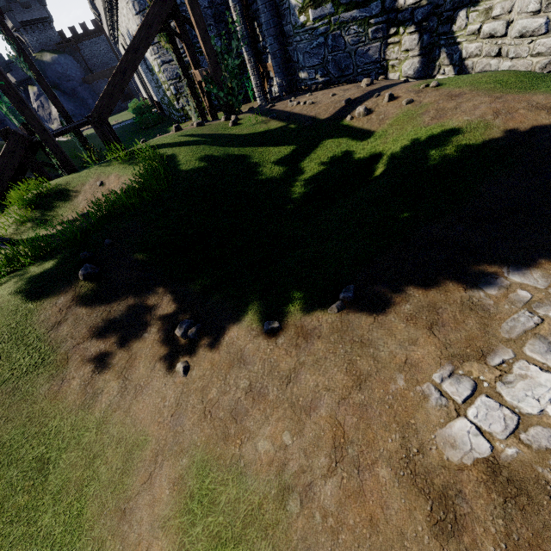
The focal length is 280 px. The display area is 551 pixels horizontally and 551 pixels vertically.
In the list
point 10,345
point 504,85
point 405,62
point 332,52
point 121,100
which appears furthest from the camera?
point 121,100

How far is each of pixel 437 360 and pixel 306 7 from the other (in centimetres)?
1230

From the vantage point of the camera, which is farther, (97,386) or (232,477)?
(97,386)

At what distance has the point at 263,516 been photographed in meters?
2.17

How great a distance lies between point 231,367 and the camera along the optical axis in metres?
3.21

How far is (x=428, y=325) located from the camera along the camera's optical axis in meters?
2.79

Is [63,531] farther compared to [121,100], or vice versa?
[121,100]

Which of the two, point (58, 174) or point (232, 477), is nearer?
point (232, 477)

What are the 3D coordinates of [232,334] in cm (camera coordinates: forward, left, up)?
(358, 55, -77)

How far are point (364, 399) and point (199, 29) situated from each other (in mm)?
11858

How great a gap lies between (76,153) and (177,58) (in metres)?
10.2

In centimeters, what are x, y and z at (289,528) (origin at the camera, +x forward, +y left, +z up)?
(207, -11, -190)

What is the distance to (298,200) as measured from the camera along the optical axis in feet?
19.8

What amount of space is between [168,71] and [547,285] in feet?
72.9

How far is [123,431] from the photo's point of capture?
3162mm

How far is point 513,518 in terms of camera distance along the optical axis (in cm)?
173

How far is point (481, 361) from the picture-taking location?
2404 mm

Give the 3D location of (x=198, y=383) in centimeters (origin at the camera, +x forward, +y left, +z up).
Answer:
(322, 90, -126)

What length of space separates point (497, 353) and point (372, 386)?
1.11 m

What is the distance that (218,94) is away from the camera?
33.7 ft

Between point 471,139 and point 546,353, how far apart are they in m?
4.12

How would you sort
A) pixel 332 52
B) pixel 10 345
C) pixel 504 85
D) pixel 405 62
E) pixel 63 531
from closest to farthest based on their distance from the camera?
pixel 63 531
pixel 10 345
pixel 504 85
pixel 405 62
pixel 332 52

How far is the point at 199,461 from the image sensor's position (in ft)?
8.61
